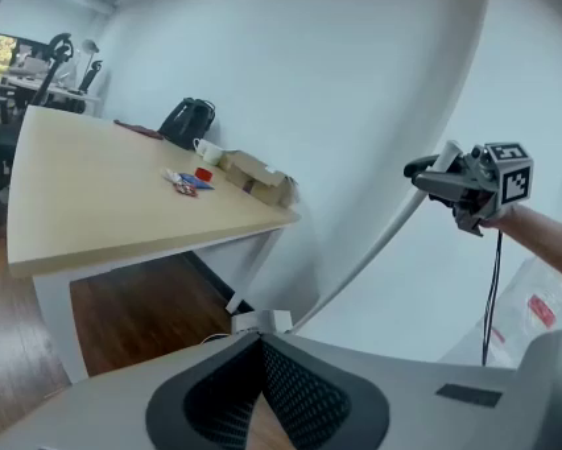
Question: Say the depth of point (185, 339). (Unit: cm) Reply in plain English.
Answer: Somewhere near 85.2cm.

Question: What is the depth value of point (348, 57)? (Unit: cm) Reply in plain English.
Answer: Roughly 84.7cm from the viewpoint.

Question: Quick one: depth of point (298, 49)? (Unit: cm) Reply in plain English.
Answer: 93.6cm or so.

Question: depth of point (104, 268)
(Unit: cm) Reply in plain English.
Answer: Its depth is about 23.8cm.

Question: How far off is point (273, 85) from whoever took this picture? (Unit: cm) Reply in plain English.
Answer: Point (273, 85) sits about 101.5cm away.

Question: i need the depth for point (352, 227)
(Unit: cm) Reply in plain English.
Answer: Estimated at 93.7cm.

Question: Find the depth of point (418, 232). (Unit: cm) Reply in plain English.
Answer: Close to 61.9cm.

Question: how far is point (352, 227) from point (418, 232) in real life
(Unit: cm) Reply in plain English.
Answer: About 34.3cm, straight-line.

